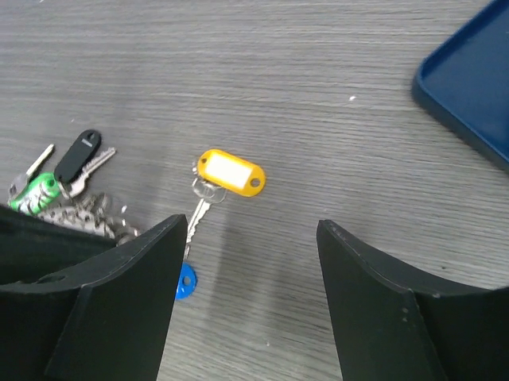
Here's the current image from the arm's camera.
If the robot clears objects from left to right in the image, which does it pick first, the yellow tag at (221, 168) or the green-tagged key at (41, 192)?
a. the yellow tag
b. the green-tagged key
b
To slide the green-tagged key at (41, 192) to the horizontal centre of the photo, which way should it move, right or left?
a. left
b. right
b
